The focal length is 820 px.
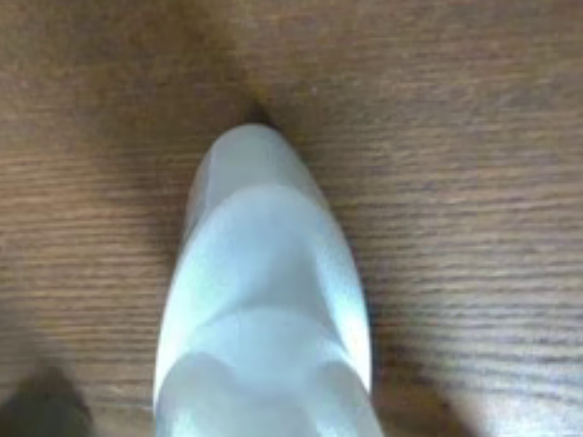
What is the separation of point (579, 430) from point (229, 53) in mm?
133

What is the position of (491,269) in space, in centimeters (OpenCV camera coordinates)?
(4.9, 1.2, 22.2)

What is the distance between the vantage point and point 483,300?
223 millimetres

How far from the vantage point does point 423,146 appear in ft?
0.698

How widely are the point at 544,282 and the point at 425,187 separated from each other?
1.53 inches

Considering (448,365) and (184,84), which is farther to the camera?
(448,365)

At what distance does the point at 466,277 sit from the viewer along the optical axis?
8.72 inches

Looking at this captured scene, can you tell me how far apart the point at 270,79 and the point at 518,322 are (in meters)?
0.090

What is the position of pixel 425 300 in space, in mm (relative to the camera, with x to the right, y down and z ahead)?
(33, 20, 222)

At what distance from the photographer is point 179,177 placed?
210 mm

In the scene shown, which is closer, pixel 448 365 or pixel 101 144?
pixel 101 144

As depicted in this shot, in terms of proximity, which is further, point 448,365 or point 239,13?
point 448,365

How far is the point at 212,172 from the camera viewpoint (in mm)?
184

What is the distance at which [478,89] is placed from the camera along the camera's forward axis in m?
0.210

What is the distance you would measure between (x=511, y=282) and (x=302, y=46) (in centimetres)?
8.1

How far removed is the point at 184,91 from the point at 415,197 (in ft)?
0.211

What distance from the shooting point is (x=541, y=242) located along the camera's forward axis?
22.1cm

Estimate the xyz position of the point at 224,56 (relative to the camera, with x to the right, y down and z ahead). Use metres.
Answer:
(-0.017, -0.041, 0.204)

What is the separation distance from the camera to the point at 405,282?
0.221 metres

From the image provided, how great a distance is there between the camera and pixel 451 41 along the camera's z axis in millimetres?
207
